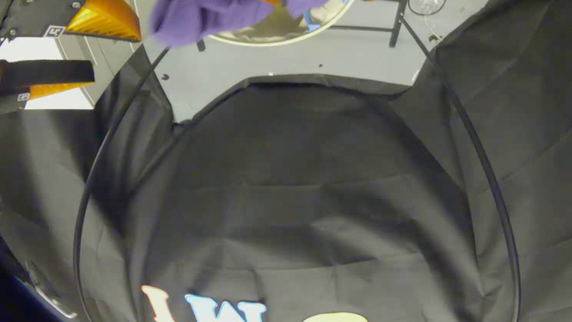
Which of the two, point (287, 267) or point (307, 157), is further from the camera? Point (307, 157)
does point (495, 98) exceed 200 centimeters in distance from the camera No
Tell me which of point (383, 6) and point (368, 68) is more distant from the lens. Point (368, 68)
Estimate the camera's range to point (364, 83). ~116 centimeters
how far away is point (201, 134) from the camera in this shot ~119 centimeters
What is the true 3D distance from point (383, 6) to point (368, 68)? ~37 centimeters
